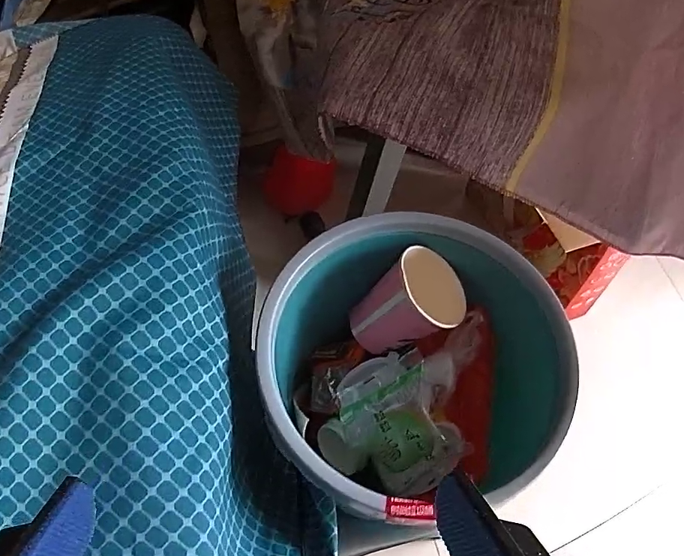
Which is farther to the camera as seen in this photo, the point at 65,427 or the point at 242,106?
the point at 242,106

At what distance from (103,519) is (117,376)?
3.17 inches

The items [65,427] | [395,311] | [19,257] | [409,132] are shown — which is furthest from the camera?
[409,132]

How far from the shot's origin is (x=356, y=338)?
0.40 meters

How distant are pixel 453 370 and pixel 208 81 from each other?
0.44 meters

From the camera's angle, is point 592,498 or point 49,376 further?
point 592,498

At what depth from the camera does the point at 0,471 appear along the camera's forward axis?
0.17m

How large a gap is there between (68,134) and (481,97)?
1.291ft

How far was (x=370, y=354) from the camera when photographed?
0.41 metres

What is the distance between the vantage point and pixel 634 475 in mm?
664

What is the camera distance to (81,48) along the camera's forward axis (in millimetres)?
439

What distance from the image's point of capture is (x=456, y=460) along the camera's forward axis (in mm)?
317

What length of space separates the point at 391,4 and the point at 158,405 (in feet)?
1.76

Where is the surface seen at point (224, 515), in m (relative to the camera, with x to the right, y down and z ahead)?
(-0.064, 0.134, 0.230)

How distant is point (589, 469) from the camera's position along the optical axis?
671 mm

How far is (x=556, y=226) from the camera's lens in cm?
60.5

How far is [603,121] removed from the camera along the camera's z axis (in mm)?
426

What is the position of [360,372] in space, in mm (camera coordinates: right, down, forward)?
(17, 83, 401)

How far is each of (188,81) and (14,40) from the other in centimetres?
28.3

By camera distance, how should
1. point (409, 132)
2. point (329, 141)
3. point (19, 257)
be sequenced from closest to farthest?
1. point (19, 257)
2. point (409, 132)
3. point (329, 141)

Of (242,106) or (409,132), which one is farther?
(242,106)

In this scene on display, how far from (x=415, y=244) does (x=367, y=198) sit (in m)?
0.28

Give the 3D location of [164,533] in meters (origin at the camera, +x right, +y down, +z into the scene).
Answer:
(-0.086, 0.127, 0.192)
